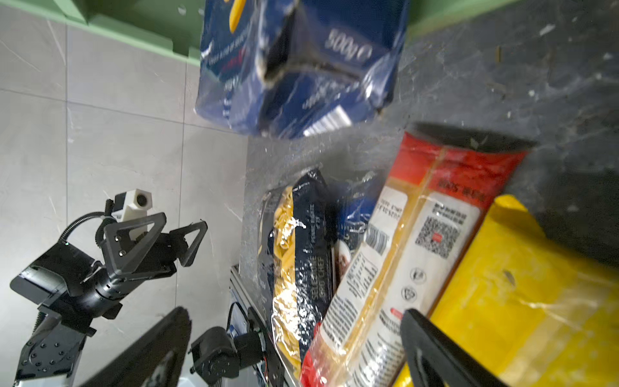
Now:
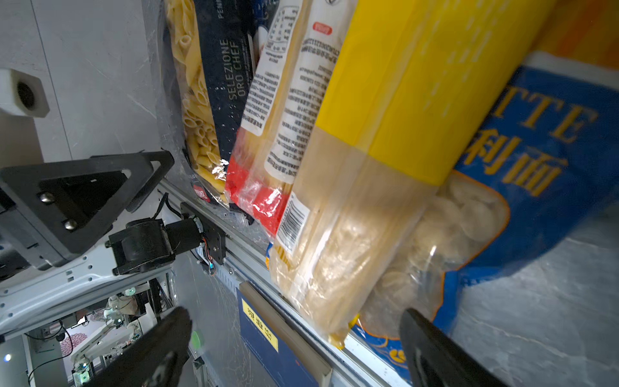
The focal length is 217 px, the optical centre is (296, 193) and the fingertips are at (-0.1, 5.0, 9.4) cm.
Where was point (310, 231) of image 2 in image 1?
out of view
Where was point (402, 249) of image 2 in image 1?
out of view
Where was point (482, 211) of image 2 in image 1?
out of view
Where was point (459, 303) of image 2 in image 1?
out of view
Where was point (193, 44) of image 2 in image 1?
[290, 251]
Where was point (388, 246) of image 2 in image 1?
out of view
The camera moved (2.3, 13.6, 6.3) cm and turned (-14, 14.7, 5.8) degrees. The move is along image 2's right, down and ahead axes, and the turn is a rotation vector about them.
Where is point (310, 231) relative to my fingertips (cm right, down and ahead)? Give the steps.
Match in image 1: out of view, so can't triangulate
Depth ≈ 14.4 cm
Right of the camera ≈ 1.0 cm
Down from the camera ≈ 2.3 cm
From the fingertips = (right, down, depth) − fingertips = (1.0, 2.3, 14.4) − (-0.1, 5.0, 9.4) = (1.1, -2.7, 5.0) cm
Would closing now pinch that exact spot? no
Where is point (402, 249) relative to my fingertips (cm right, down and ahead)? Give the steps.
Match in image 1: out of view, so can't triangulate
Depth ≈ 12.9 cm
Right of the camera ≈ 6.3 cm
Down from the camera ≈ 3.1 cm
From the fingertips = (right, down, depth) − fingertips = (6.3, 3.1, 12.9) − (-0.1, 5.0, 9.4) = (6.4, -1.9, 3.5) cm
Would closing now pinch that exact spot? no
